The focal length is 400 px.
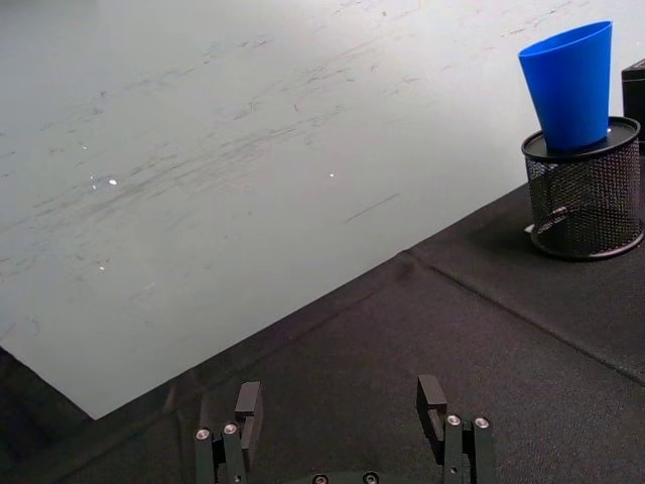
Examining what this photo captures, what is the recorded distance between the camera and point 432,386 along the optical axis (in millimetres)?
169

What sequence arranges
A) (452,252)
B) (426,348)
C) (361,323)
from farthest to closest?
1. (452,252)
2. (361,323)
3. (426,348)

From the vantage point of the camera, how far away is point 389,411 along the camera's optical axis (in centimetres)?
28.4

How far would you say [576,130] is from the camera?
31.1cm

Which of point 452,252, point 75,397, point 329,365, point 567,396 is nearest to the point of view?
point 567,396

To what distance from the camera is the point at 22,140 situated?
0.55 m

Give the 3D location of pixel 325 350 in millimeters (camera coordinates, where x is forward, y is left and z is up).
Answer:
(368, -1, -106)

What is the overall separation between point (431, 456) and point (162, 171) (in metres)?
0.54

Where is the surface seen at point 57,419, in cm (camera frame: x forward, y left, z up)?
(60.1, 40.7, -28.1)

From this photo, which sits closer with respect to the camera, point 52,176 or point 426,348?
point 426,348

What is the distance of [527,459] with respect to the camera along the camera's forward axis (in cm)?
22.1

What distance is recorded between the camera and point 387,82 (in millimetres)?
678

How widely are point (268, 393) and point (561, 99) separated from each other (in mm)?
337

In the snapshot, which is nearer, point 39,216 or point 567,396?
point 567,396

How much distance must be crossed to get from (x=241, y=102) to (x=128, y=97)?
0.16 metres

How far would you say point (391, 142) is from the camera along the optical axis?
0.71 m

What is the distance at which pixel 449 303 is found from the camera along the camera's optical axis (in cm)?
36.0

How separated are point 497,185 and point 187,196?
608mm

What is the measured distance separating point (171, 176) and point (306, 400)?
43.8cm

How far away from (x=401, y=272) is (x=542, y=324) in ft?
0.52

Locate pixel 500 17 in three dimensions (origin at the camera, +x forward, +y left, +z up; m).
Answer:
(0.704, -0.315, 0.391)

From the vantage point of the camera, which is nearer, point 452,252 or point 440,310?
point 440,310

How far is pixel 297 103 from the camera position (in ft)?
2.11
